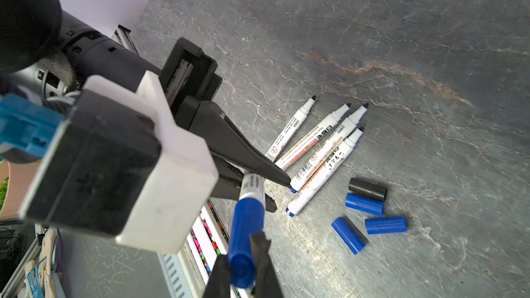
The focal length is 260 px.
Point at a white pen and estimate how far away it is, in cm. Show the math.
Pixel: (343, 151)
Endpoints: (288, 214), (362, 127)
Span in the image = sqrt((362 - 288)^2 + (214 - 127)^2) = 114 px
Actual span ≈ 12.3 cm
Depth = focal length * actual span / span in the image = 260 * 12.3 / 114 = 28.1 cm
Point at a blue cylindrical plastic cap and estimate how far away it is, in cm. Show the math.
Pixel: (249, 214)
Endpoints: (237, 287), (252, 198)
Span in the image = sqrt((252 - 237)^2 + (287 - 198)^2) = 90 px
Actual span ≈ 3.5 cm
Depth = focal length * actual span / span in the image = 260 * 3.5 / 90 = 10.1 cm
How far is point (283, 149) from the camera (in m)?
0.334
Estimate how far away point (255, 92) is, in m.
0.376
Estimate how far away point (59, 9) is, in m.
0.141
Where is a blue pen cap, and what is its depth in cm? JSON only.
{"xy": [371, 206], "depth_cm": 25.4}
